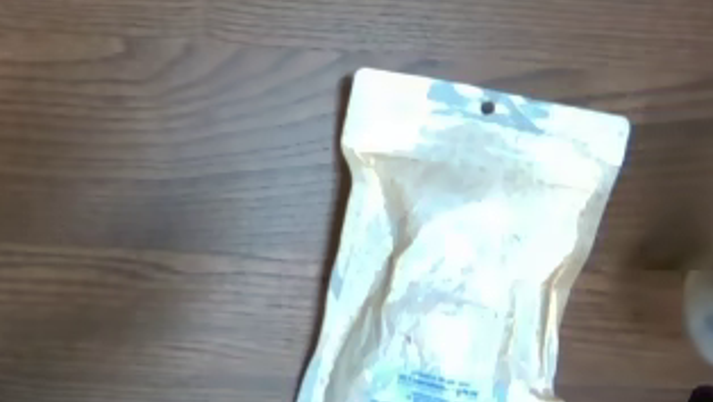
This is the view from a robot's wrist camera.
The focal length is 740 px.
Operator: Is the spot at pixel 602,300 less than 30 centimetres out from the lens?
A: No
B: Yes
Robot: A
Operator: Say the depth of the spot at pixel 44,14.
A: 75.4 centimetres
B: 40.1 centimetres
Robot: B
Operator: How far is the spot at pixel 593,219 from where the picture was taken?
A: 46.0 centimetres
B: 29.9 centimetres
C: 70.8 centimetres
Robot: A
